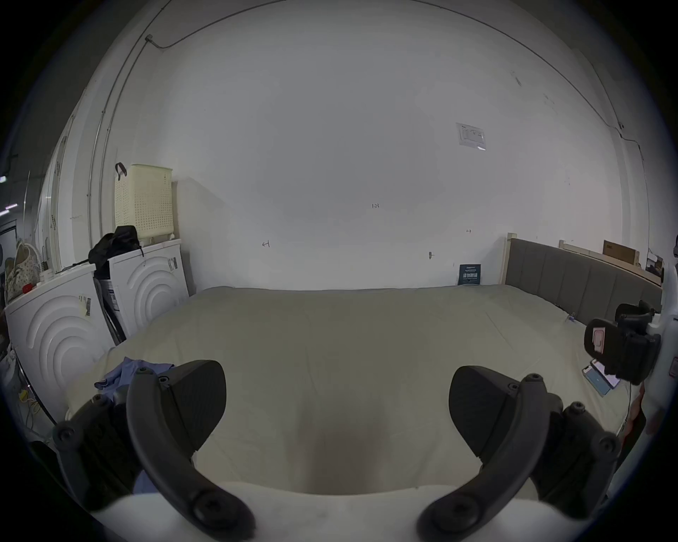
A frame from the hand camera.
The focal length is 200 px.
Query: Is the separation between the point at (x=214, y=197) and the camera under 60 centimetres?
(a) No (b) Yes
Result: a
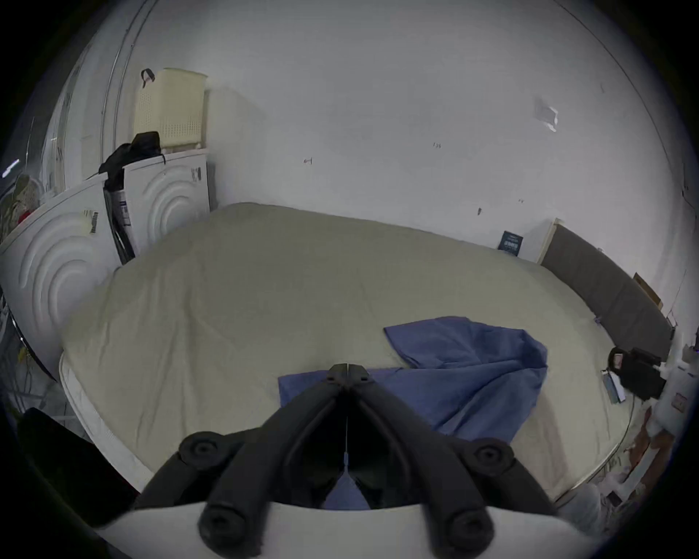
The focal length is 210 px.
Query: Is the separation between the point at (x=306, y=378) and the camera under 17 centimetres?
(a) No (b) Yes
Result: a
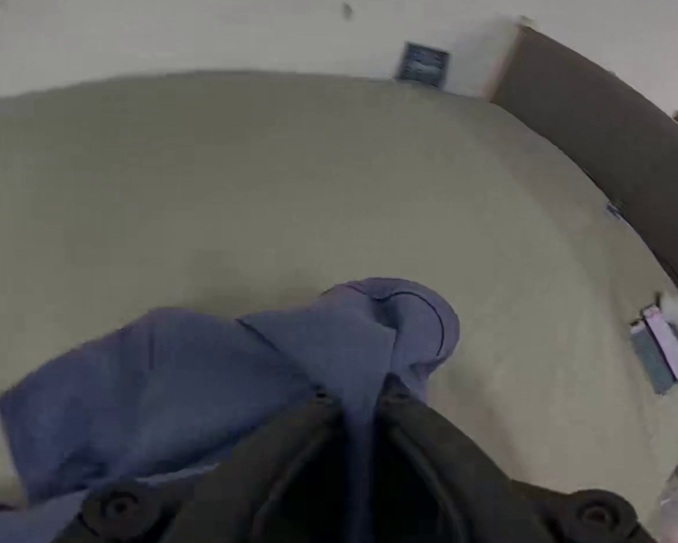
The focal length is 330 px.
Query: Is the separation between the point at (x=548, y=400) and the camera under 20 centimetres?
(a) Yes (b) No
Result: b
